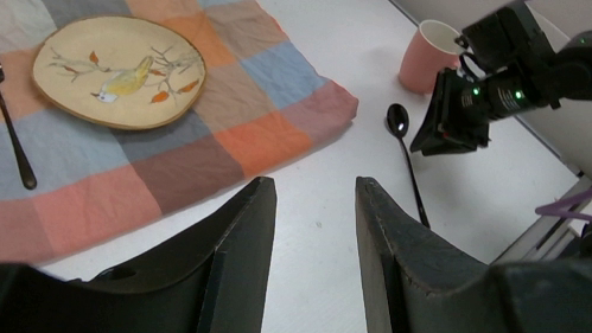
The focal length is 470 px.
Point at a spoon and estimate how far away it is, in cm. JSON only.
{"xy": [405, 154], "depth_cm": 67.8}
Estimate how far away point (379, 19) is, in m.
0.90
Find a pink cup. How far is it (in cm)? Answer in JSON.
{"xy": [430, 55], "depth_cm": 71.6}
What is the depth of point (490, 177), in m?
0.71
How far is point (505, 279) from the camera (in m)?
0.03
